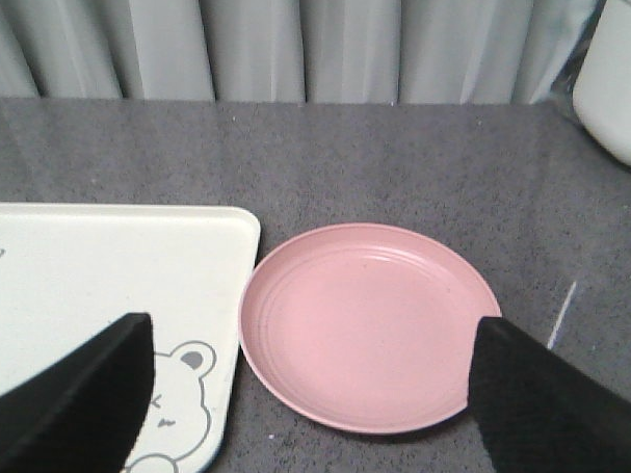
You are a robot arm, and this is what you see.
- Next, the distance between the surface at [26, 86] and the tray seen at [120, 271].
- approximately 43.3 cm
- Calculate the distance from the white vessel seen at [618, 74] to the surface at [485, 152].
- approximately 15.4 cm
- What's the distance between the pink plate seen at [369, 327] and the surface at [270, 471]?
- approximately 13.0 cm
- Estimate depth: the white vessel seen at [618, 74].
- approximately 54.8 cm
- In terms of distance to the camera, which is greater: the surface at [485, 152] or the pink plate seen at [369, 327]?
- the surface at [485, 152]
